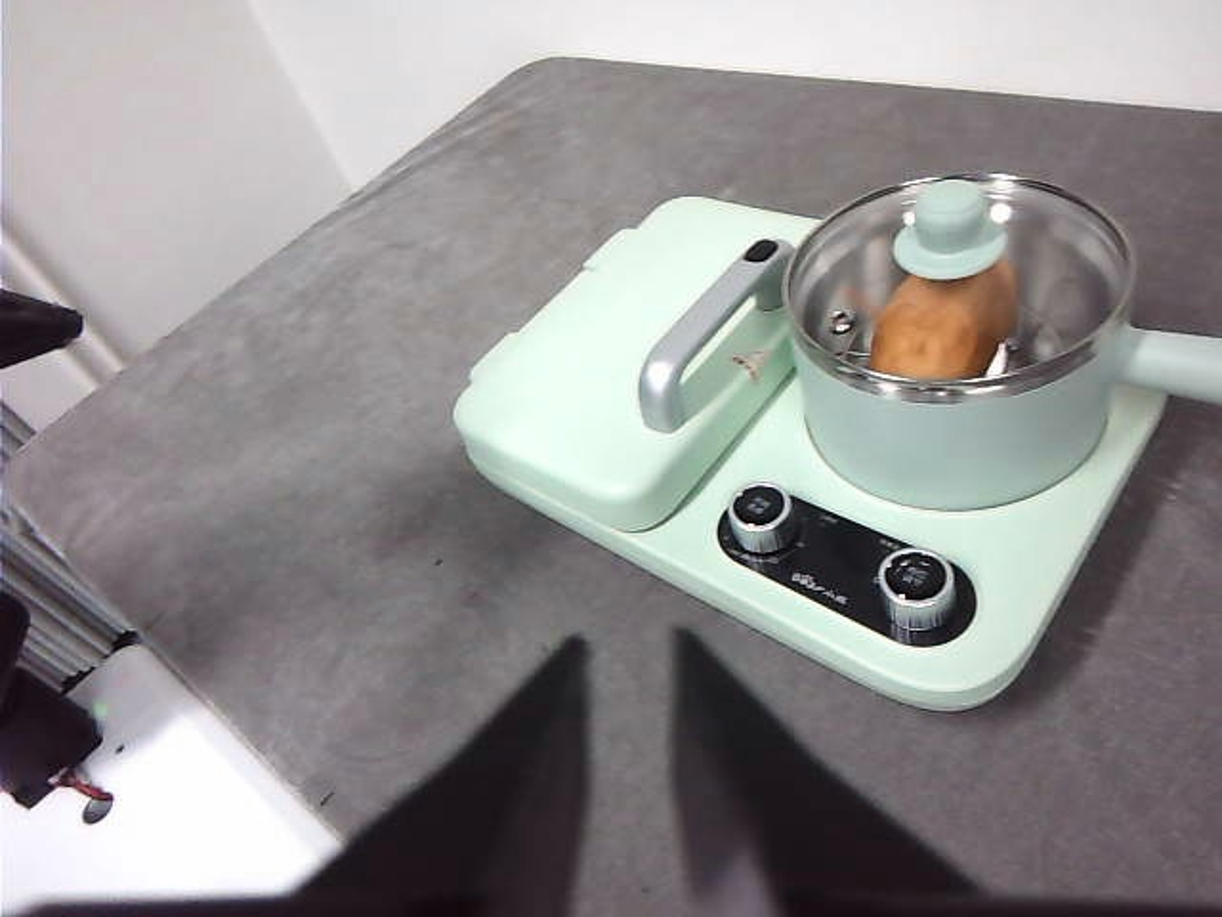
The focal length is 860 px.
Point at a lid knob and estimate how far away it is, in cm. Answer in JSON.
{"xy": [951, 239], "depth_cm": 39.0}
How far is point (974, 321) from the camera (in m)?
0.408
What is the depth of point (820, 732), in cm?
43.1
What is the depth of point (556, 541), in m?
0.557
